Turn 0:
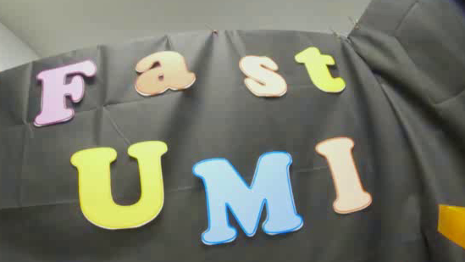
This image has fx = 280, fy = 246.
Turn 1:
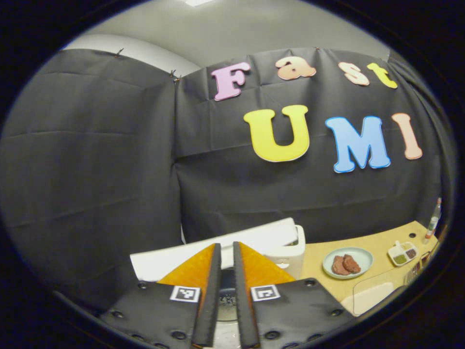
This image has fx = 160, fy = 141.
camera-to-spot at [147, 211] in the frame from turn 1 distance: 755 millimeters
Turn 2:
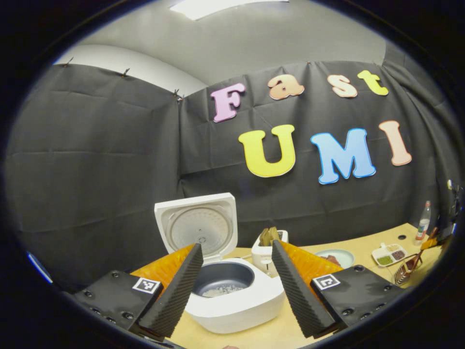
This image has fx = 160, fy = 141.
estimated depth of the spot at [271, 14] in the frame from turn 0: 2432 millimeters
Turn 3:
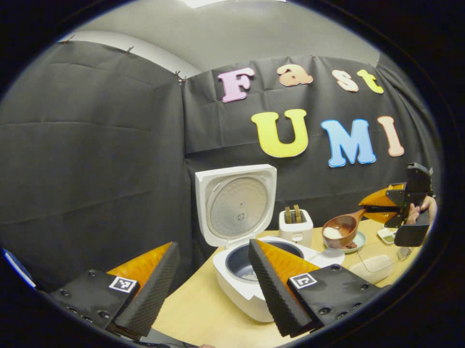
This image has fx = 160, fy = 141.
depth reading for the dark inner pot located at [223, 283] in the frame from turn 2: 426 millimeters
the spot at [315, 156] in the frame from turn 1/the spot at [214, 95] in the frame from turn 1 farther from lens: the spot at [214, 95] in the frame from turn 1
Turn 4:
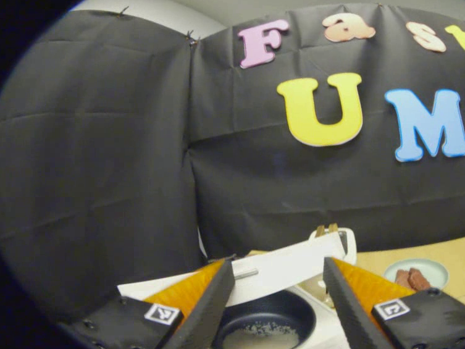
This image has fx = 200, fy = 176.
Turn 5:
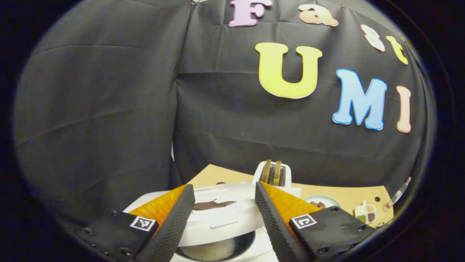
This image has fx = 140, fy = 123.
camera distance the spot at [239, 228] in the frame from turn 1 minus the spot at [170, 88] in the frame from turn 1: -182 millimeters
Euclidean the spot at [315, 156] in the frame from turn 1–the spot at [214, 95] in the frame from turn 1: 742 millimeters
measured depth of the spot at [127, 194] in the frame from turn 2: 755 millimeters
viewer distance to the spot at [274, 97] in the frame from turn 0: 1043 millimeters
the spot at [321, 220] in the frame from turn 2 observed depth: 711 millimeters
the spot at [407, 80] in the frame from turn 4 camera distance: 431 millimeters
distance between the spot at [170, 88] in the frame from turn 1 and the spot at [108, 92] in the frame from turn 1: 551 millimeters
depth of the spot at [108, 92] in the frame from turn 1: 564 millimeters
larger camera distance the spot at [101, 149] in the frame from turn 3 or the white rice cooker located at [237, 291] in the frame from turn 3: the spot at [101, 149] in the frame from turn 3
